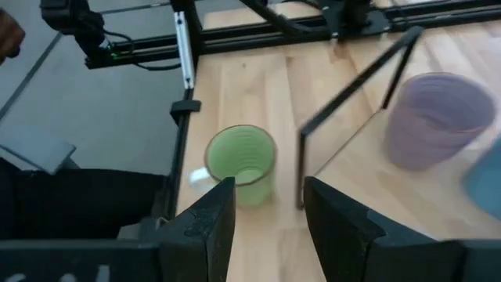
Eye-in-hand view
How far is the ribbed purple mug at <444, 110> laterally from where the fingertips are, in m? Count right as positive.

0.234

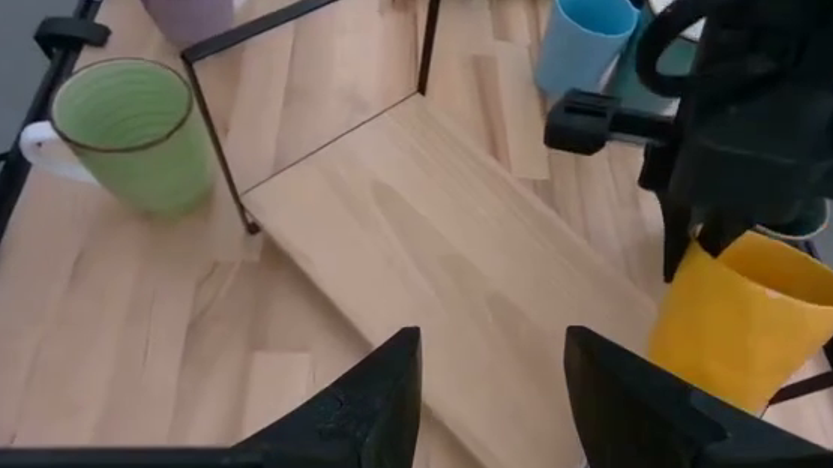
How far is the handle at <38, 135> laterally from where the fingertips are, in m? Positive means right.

-0.296

